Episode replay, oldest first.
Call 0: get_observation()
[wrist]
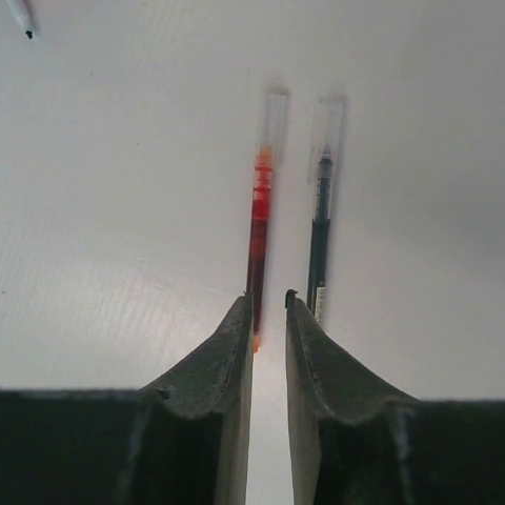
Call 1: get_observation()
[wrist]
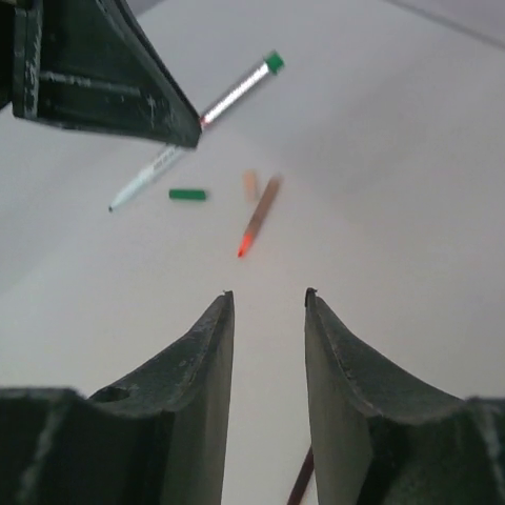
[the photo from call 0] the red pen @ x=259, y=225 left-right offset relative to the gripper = left: 0.3 inches
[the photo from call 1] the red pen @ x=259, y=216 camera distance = 19.2 inches
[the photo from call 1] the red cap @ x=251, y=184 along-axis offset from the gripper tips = 11.9 inches
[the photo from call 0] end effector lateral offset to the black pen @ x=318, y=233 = right: 1.0 inches
